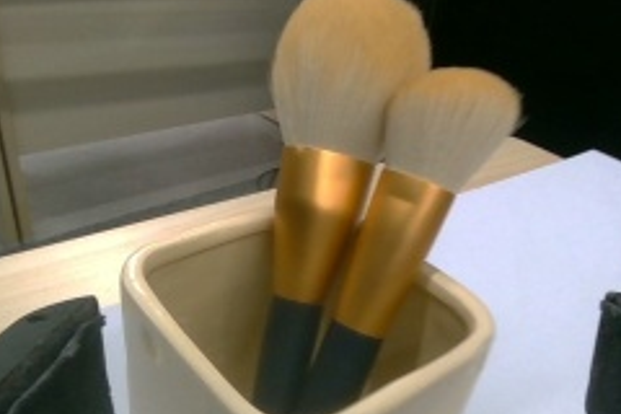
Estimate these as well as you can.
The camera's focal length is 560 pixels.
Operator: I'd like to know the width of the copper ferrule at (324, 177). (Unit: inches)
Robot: 0.9 inches, roughly.
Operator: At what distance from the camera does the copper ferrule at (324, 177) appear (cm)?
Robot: 16.3 centimeters.
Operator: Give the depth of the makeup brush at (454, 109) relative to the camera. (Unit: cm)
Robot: The camera is 14.8 centimeters from the makeup brush at (454, 109).
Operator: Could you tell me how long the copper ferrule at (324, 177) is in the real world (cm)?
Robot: Somewhere around 4.5 centimeters.
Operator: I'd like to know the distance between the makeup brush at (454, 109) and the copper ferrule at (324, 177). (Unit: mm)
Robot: Somewhere around 40 millimeters.
